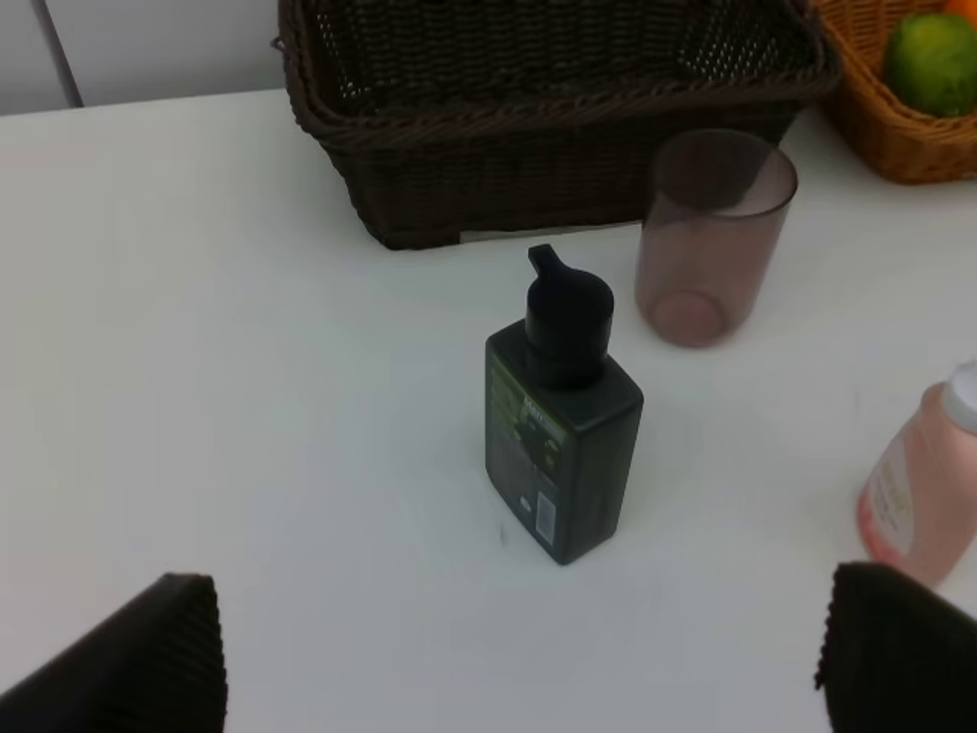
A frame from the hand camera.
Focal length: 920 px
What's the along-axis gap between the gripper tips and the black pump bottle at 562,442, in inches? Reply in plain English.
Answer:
8.0 in in the pointing direction.
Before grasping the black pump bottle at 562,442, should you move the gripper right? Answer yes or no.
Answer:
Yes.
